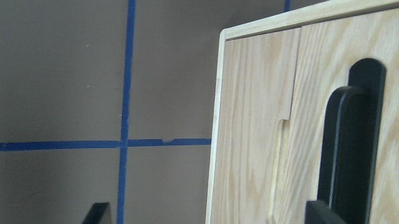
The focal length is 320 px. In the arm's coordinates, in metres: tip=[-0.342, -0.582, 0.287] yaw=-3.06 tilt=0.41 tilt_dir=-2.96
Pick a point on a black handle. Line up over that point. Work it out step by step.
Black handle: pixel (343, 148)
Going straight down, the gripper lands at: (110, 130)
Offset right in the picture ~ 0.127 m
Offset up in the picture ~ 0.013 m (as if seen from straight overhead; perspective puts the point's pixel below the landing spot)
Picture right, in the arm's axes = (cos(yaw), sin(yaw)) = (cos(-3.06), sin(-3.06)) = (-0.997, -0.082)
Picture up, in the arm's axes = (-sin(yaw), cos(yaw)) = (0.082, -0.997)
Move = offset right * picture right + offset up * picture up = 0.127 * (-0.997, -0.082) + 0.013 * (0.082, -0.997) = (-0.126, -0.023) m
New position = tip + move = (-0.342, -0.582) + (-0.126, -0.023) = (-0.468, -0.605) m
Distance to move = sqrt((-0.126)**2 + (-0.023)**2) = 0.128 m
Lined up before moving (within 0.02 m)? 0.128 >= 0.02, so no
